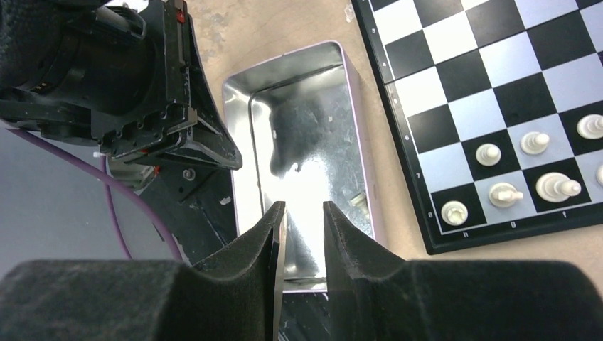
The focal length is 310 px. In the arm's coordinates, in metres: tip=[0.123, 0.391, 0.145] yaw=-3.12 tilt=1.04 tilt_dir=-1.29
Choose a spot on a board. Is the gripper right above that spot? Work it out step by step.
Board: at (486, 65)
Spot straight below the gripper: (364, 205)
Gap right in the picture ≈ 0.097 m
Gap up in the picture ≈ 0.103 m
Picture right, in the arm's axes = (cos(yaw), sin(yaw)) = (cos(-3.12), sin(-3.12)) = (-1.000, -0.022)
Picture up, in the arm's axes = (-sin(yaw), cos(yaw)) = (0.022, -1.000)
Move = gap right * picture right + gap up * picture up = 0.097 * (-1.000, -0.022) + 0.103 * (0.022, -1.000) = (-0.095, -0.105) m
Target = tip + move = (0.123, 0.391) + (-0.095, -0.105) = (0.028, 0.286) m
Length of the move = sqrt((-0.095)^2 + (-0.105)^2) = 0.142 m
Lined up (within 0.02 m)? 0.142 >= 0.02, so no
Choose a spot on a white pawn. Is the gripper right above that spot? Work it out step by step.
White pawn: at (535, 140)
Spot straight below the gripper: (364, 205)
Gap right in the picture ≈ 0.124 m
Gap up in the picture ≈ 0.044 m
Picture right, in the arm's axes = (cos(yaw), sin(yaw)) = (cos(-3.12), sin(-3.12)) = (-1.000, -0.022)
Picture up, in the arm's axes = (-sin(yaw), cos(yaw)) = (0.022, -1.000)
Move = gap right * picture right + gap up * picture up = 0.124 * (-1.000, -0.022) + 0.044 * (0.022, -1.000) = (-0.123, -0.047) m
Target = tip + move = (0.123, 0.391) + (-0.123, -0.047) = (0.000, 0.344) m
Length of the move = sqrt((-0.123)^2 + (-0.047)^2) = 0.132 m
Lined up (within 0.02 m)? 0.132 >= 0.02, so no
